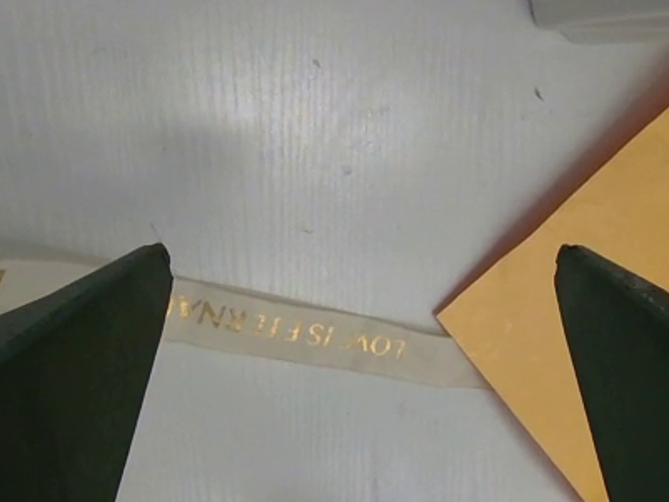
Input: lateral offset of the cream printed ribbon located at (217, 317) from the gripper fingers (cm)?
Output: 5.7 centimetres left.
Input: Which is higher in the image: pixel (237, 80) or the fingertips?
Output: In the image, pixel (237, 80) appears higher than the fingertips.
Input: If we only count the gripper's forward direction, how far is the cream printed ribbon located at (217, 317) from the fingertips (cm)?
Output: It's 4.0 centimetres.
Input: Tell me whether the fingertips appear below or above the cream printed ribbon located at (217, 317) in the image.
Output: The fingertips appear above the cream printed ribbon located at (217, 317) in the image.
